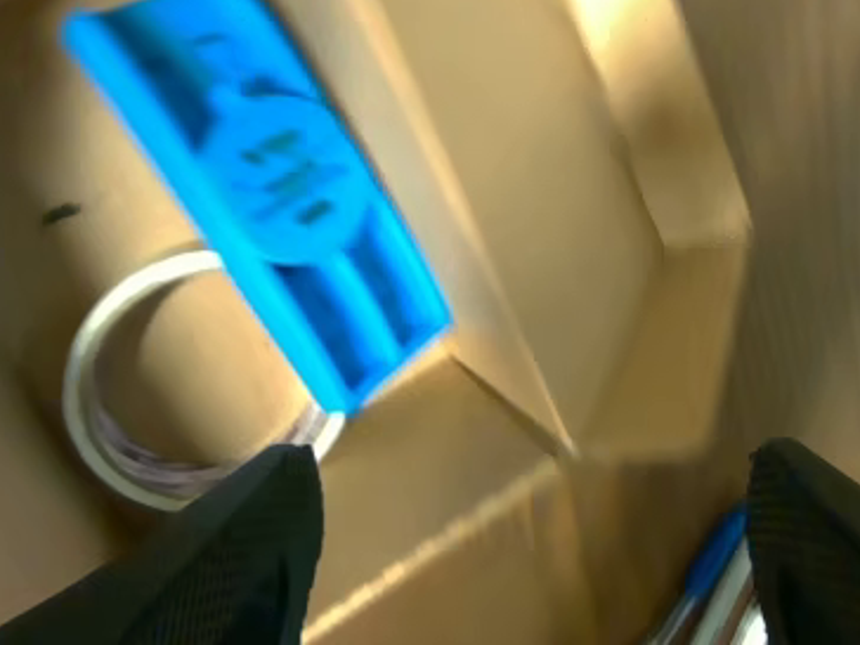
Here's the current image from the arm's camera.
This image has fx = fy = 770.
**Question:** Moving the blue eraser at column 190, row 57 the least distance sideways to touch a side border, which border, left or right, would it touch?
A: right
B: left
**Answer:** B

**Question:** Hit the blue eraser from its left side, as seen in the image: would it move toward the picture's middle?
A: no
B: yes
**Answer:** B

